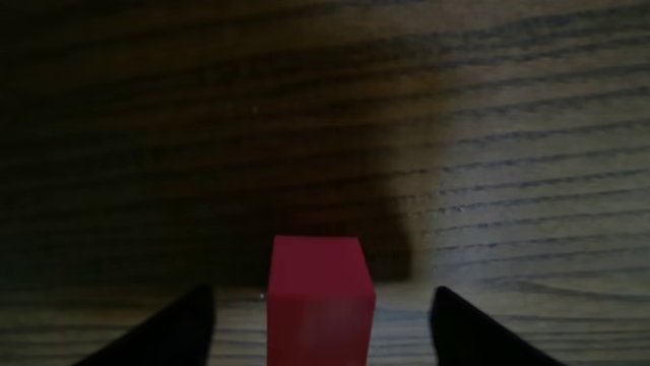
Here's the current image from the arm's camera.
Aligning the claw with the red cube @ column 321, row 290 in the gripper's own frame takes 0.1 inches right and 0.8 inches up.
